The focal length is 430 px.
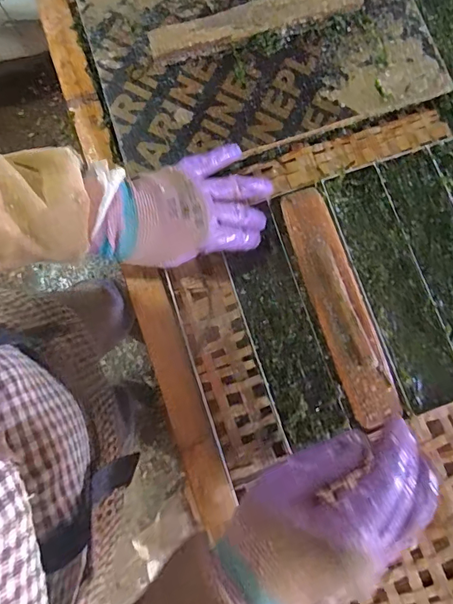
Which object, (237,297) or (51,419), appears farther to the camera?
(237,297)

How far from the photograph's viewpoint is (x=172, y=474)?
4.421 feet

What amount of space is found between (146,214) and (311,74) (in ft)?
0.823

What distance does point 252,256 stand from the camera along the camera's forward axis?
44.2cm

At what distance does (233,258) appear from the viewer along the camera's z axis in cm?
44.0

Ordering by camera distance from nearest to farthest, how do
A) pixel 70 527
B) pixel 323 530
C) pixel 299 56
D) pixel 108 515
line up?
pixel 323 530 → pixel 70 527 → pixel 299 56 → pixel 108 515

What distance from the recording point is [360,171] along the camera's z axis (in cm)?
43.3

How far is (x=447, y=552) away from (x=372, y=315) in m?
0.222

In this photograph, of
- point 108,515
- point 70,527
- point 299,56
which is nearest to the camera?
point 70,527

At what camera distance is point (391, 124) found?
0.455 metres

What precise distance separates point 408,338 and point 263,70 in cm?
31.7

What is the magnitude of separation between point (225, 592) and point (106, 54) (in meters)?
0.471

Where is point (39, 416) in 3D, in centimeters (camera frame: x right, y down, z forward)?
(-15.2, 8.5, 38.2)

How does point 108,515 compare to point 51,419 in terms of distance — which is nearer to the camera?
point 51,419

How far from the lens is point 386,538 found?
299 millimetres

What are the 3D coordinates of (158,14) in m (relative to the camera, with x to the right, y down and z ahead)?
(-0.077, -0.323, 0.421)

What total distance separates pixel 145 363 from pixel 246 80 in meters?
1.061

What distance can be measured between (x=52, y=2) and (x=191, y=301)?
0.384 metres

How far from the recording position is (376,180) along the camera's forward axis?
433 millimetres

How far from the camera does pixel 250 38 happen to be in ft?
1.355

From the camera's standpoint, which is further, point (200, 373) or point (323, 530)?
point (200, 373)

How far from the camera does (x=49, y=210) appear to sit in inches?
12.17

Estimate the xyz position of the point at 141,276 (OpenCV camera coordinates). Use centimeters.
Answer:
(-8.7, -3.3, 44.5)
